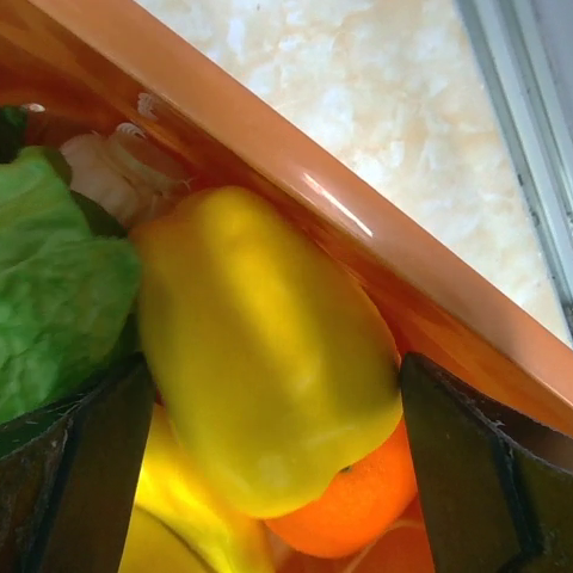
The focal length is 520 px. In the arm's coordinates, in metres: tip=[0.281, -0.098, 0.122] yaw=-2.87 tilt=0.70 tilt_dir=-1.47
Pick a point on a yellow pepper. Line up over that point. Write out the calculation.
Yellow pepper: at (262, 346)
Going straight down, the gripper lands at: (276, 361)
Error right in the picture ≈ -0.007 m
Error up in the picture ≈ 0.010 m
Picture right, in the arm's axes = (cos(yaw), sin(yaw)) = (cos(-2.87), sin(-2.87)) = (-0.963, -0.268)
Picture up, in the arm's axes = (-sin(yaw), cos(yaw)) = (0.268, -0.963)
Move = error right · picture right + error up · picture up = -0.007 · (-0.963, -0.268) + 0.010 · (0.268, -0.963) = (0.009, -0.008) m
Goal = tip + move = (0.281, -0.098) + (0.009, -0.008) = (0.290, -0.106) m
Distance to move = √(0.009² + (-0.008)²) = 0.012 m
Lined up already (within 0.02 m)? 0.012 < 0.02, so yes
